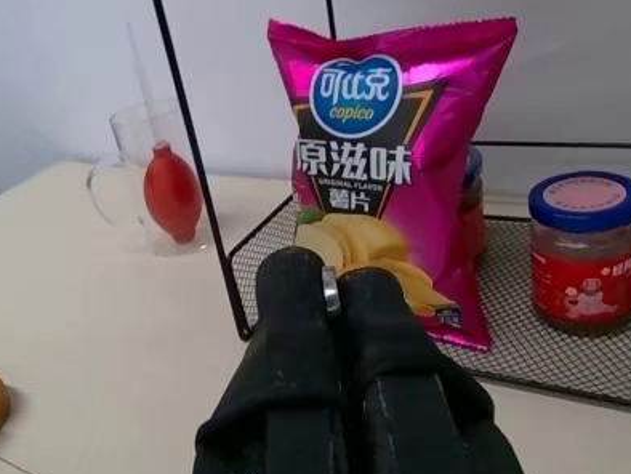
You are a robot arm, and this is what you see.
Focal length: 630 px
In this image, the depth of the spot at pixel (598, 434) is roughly 13 inches.
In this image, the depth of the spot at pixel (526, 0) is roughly 19 inches.
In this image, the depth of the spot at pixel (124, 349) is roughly 17 inches.
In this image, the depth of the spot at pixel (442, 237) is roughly 14 inches.
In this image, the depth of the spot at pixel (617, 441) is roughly 12 inches.
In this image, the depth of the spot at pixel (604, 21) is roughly 19 inches.
